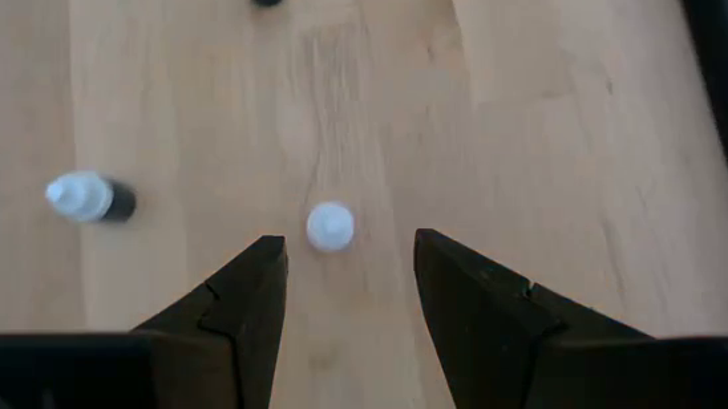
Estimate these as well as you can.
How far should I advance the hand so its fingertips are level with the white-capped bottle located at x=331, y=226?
The white-capped bottle located at x=331, y=226 is 47 millimeters ahead.

